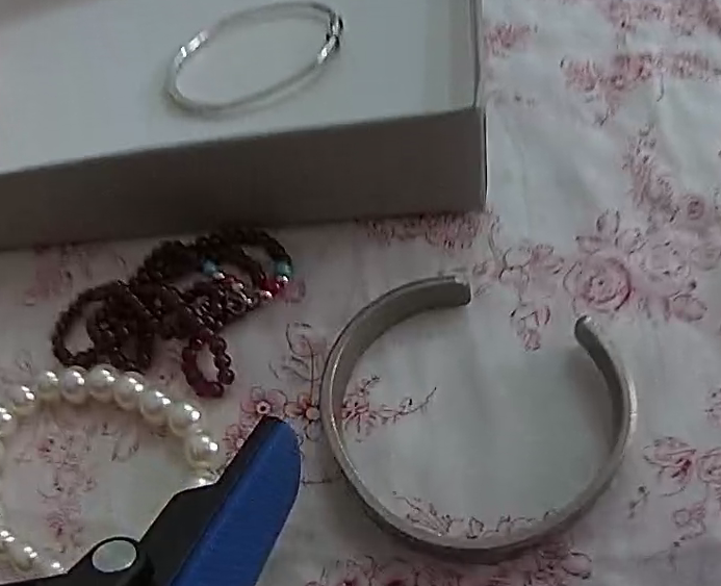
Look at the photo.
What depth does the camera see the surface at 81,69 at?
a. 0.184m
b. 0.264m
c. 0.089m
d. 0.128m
b
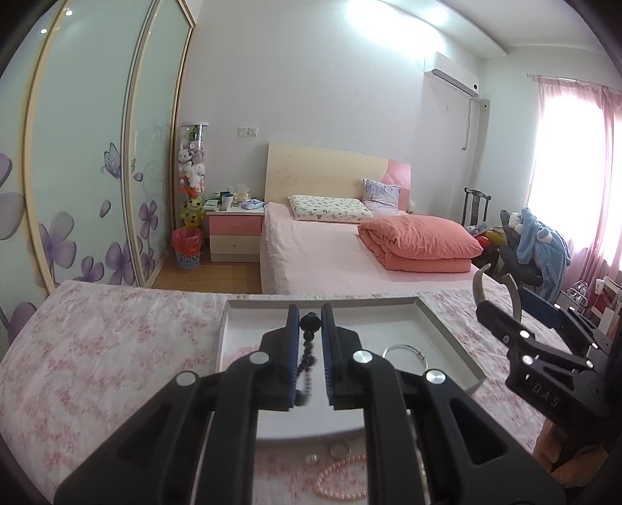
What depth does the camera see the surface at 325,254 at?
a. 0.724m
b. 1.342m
b
